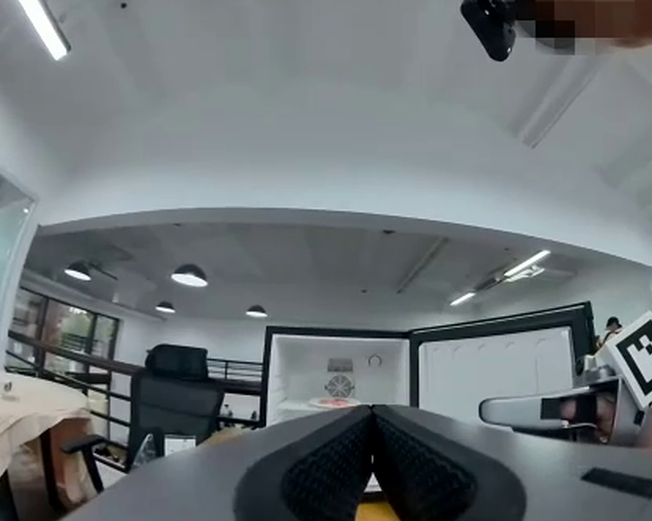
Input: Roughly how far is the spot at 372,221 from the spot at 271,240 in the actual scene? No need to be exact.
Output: roughly 8 feet
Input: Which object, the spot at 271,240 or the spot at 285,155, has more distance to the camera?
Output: the spot at 271,240
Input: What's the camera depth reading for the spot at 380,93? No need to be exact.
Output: roughly 7 feet
